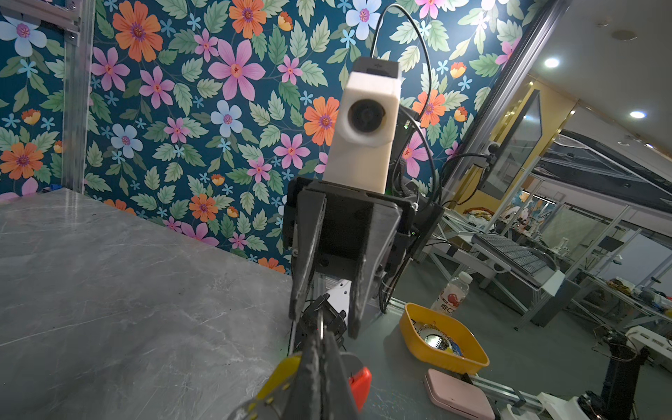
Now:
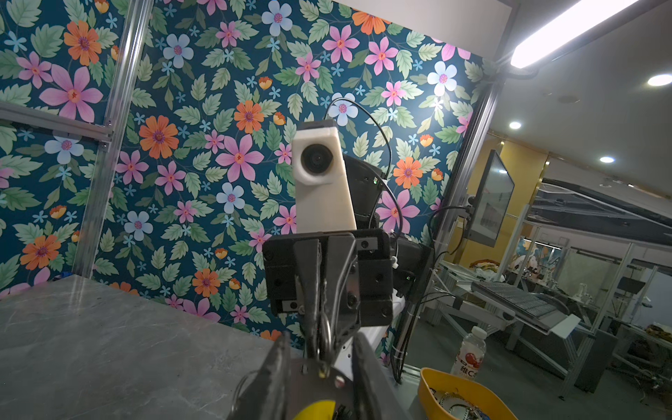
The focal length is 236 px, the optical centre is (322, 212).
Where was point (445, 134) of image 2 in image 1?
[481, 64]
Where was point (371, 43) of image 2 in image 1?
out of view
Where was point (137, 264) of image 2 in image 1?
[130, 182]
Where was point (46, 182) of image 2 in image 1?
[8, 78]
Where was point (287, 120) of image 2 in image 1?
[294, 25]
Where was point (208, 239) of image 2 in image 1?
[203, 163]
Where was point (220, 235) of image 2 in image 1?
[216, 160]
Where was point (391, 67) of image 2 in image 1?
out of view
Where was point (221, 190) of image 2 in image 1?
[215, 109]
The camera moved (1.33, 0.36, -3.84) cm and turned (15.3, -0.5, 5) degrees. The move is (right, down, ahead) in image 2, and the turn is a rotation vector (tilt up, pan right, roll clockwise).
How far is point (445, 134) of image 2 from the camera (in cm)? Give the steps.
Match in image 1: (481, 64)
Lens distortion: small, but non-square pixels can throw off triangulation
Depth by eye ≈ 69.5 cm
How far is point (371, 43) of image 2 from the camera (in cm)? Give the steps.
Match in image 1: out of view, so can't triangulate
Depth by eye ≈ 66.8 cm
